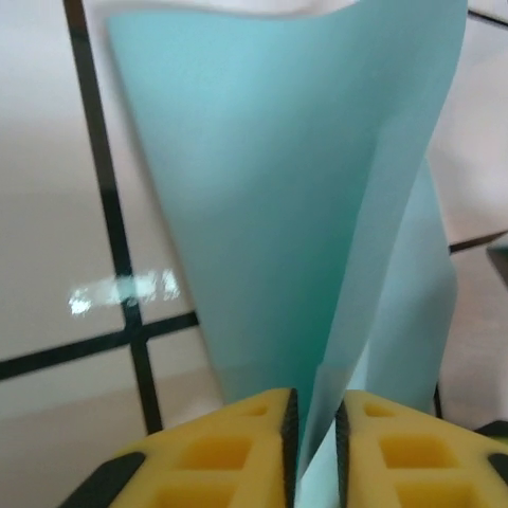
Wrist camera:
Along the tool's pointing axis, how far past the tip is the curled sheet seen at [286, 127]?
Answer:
Estimated 5.4 centimeters.
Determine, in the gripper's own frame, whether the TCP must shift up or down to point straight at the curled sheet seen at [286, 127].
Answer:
Shift up.
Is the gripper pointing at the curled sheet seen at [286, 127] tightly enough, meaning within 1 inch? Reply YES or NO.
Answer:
NO.
